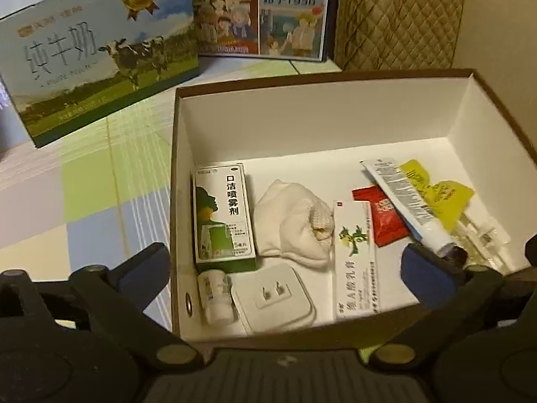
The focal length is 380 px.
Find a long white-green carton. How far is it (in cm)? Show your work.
Pixel: (355, 261)
Opposite edges: (334, 260), (376, 256)
Size in pixels = sqrt((376 - 334)^2 + (260 - 256)^2) = 42 px
Real size: about 4.0 cm
Depth = focal length * real size / size in pixels = 380 * 4.0 / 42 = 36.2 cm
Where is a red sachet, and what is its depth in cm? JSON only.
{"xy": [382, 214], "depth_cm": 37.6}
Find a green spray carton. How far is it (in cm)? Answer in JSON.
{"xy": [224, 219], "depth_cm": 35.8}
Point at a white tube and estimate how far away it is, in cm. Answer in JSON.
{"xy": [407, 201], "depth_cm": 37.2}
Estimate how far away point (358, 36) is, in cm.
69.8
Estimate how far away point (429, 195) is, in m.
0.392
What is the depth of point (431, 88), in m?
0.410
